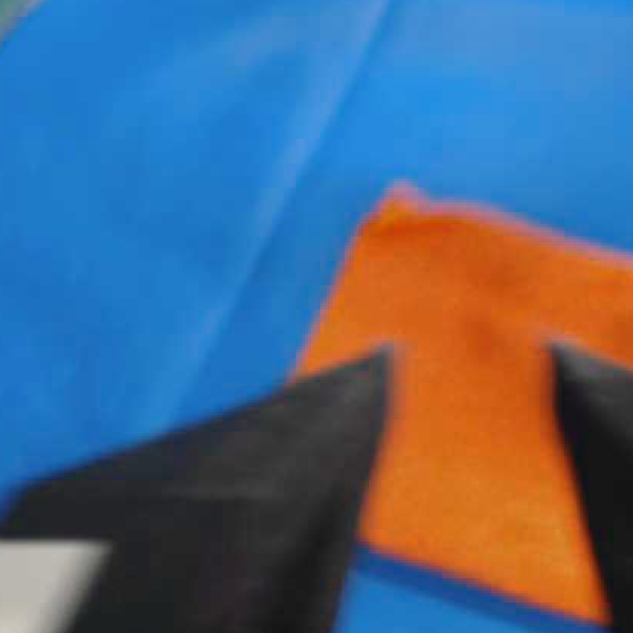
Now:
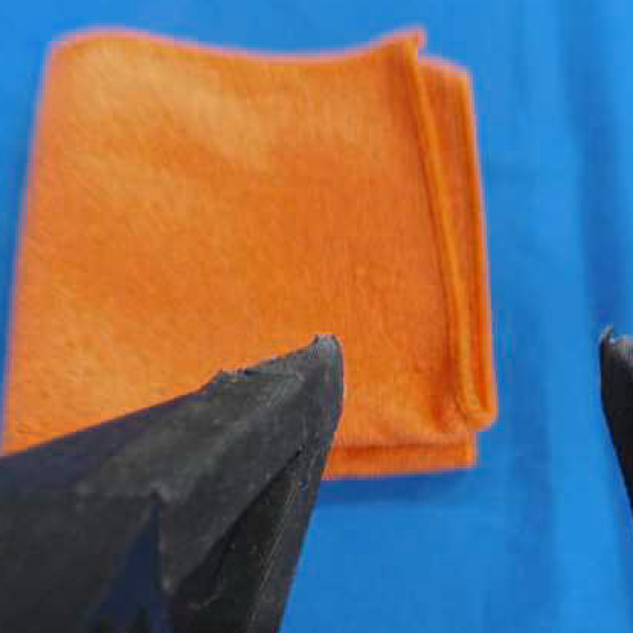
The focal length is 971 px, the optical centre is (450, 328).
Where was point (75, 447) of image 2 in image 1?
on the gripper
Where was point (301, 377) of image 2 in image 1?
on the gripper
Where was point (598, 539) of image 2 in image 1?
out of view
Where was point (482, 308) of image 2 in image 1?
out of view
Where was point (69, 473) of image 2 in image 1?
on the gripper
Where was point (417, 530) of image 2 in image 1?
out of view
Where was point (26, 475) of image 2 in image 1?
on the gripper
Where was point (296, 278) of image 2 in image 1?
out of view
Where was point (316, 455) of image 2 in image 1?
on the gripper
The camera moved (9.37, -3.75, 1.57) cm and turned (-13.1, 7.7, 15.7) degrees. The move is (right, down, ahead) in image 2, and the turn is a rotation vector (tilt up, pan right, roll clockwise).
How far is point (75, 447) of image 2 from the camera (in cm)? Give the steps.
In image 1: it moves with the camera, so can't triangulate
Depth ≈ 10.4 cm
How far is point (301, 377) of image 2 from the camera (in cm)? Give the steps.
In image 1: it moves with the camera, so can't triangulate
Depth ≈ 13.6 cm
